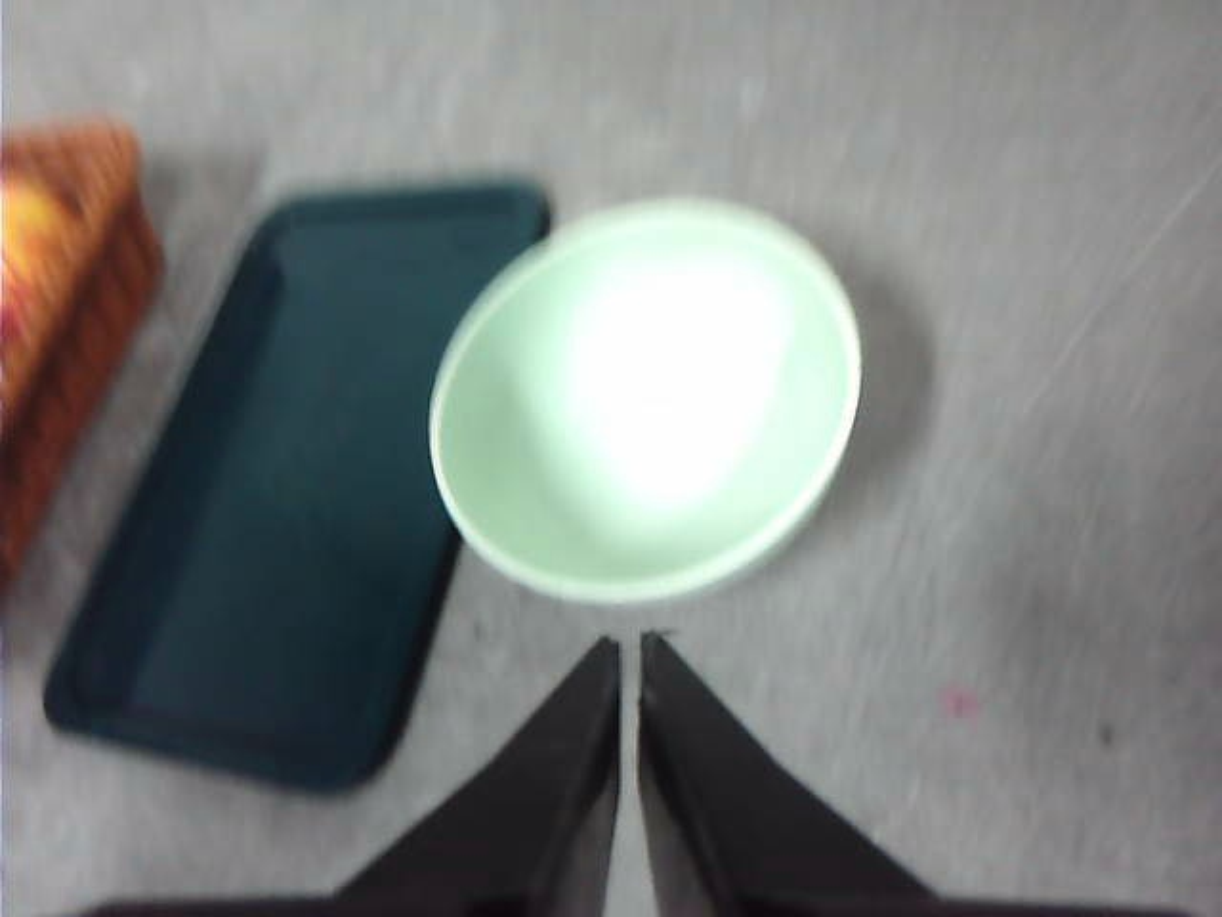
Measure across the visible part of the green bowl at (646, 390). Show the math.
Physical span ≈ 13.6 cm
Edges: (432, 401), (856, 401)
Apparent span = 856 − 432 = 424 px
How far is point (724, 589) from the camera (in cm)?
28.7
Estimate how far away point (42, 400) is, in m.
0.383
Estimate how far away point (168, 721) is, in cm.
32.5
